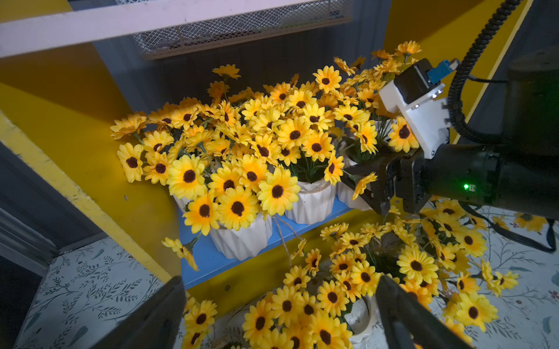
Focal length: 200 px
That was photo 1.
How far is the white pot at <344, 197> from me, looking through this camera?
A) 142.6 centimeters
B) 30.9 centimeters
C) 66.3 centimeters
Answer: B)
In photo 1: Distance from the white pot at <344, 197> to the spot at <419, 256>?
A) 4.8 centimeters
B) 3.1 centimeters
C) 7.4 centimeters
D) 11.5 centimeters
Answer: D)
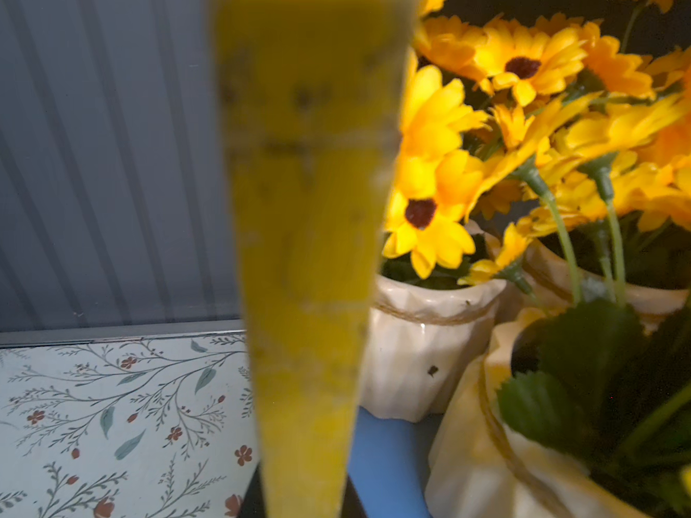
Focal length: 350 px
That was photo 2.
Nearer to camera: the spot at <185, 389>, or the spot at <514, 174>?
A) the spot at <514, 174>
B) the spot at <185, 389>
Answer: A)
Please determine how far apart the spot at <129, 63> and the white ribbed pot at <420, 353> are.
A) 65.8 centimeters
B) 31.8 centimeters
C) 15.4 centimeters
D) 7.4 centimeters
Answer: B)
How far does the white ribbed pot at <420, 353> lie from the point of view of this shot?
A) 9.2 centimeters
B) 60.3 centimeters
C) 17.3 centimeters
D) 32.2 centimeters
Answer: C)
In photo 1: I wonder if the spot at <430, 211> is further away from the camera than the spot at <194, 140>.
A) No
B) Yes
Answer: B)
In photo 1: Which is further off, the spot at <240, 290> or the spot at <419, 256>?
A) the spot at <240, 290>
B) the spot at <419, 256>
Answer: A)
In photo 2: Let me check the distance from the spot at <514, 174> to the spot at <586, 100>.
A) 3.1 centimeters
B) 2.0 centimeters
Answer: A)
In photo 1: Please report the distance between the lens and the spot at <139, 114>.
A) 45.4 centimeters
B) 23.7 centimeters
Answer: B)
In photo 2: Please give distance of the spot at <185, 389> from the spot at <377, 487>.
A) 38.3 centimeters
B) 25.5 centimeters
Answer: B)
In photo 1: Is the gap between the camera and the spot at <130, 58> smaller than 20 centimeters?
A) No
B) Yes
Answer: A)
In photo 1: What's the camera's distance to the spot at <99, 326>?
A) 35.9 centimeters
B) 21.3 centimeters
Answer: A)
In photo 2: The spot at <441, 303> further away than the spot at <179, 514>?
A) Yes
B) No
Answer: B)
